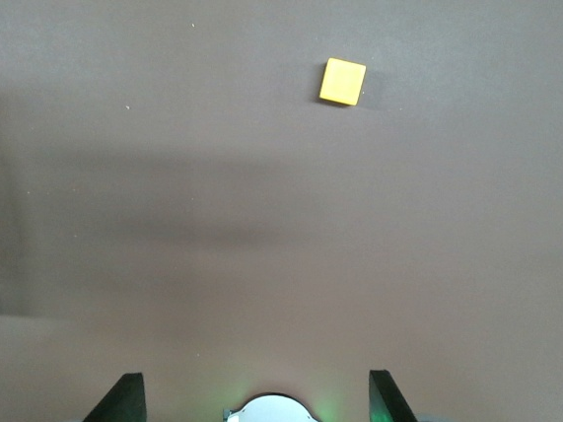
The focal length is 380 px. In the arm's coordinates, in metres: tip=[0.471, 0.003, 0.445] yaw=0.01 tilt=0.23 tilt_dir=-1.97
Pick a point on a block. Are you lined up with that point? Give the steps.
Block: pixel (342, 83)
Spot straight below the gripper: (299, 182)
Error right in the image ≈ 0.059 m
Error up in the image ≈ 0.139 m
Image right, in the arm's axes = (cos(yaw), sin(yaw)) = (cos(0.01), sin(0.01)) = (1.000, 0.010)
Image up, in the arm's axes = (-sin(yaw), cos(yaw)) = (-0.010, 1.000)
Move = error right · image right + error up · image up = 0.059 · (1.000, 0.010) + 0.139 · (-0.010, 1.000) = (0.058, 0.140) m
New position = tip + move = (0.471, 0.003) + (0.058, 0.140) = (0.529, 0.143) m
Length of the move = √(0.058² + 0.140²) = 0.152 m
Lined up (within 0.02 m)? 0.152 ≥ 0.02, so no
